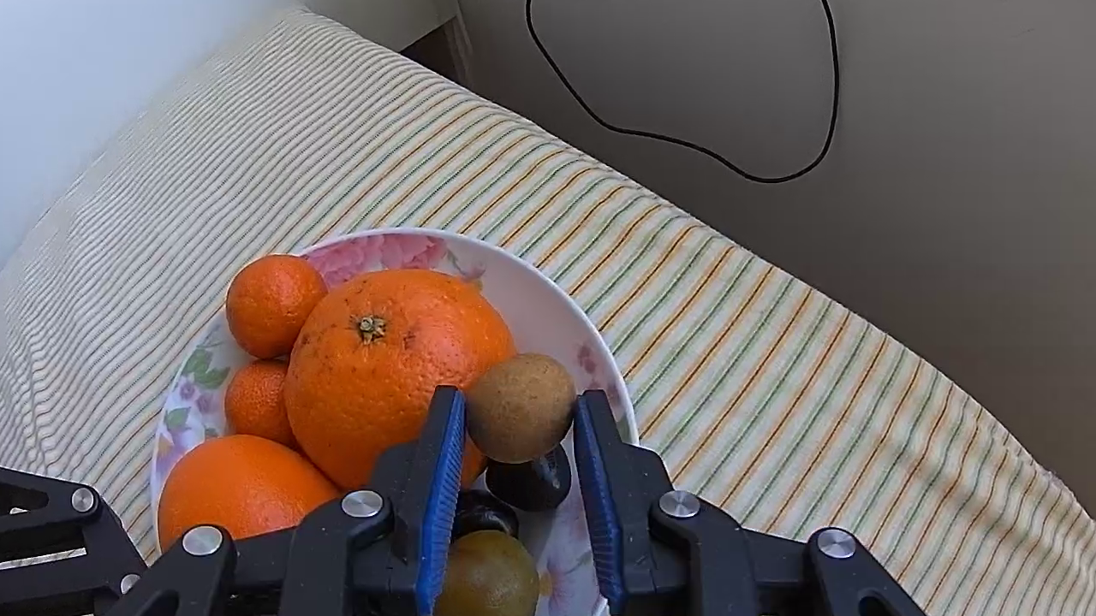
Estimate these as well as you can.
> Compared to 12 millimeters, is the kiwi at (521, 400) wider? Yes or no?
yes
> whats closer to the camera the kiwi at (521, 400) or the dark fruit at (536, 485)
kiwi
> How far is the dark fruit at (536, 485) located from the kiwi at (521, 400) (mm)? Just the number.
44
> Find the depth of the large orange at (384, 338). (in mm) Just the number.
135
